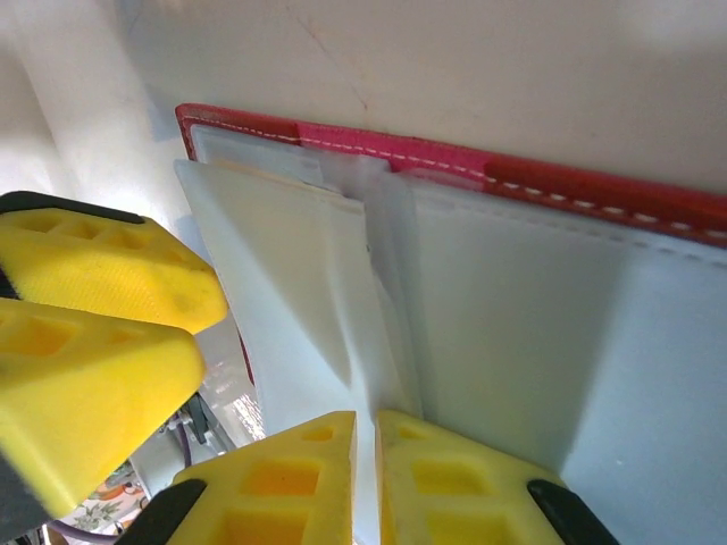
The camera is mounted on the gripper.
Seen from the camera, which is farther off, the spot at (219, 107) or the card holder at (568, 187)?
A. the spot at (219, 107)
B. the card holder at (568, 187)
A

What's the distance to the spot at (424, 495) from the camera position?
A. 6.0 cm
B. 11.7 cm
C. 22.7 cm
A

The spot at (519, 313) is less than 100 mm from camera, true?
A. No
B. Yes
B

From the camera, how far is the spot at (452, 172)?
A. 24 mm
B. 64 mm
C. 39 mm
B

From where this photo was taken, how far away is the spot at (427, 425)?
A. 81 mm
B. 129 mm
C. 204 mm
A

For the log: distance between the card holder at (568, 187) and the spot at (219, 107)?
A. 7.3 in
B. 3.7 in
B

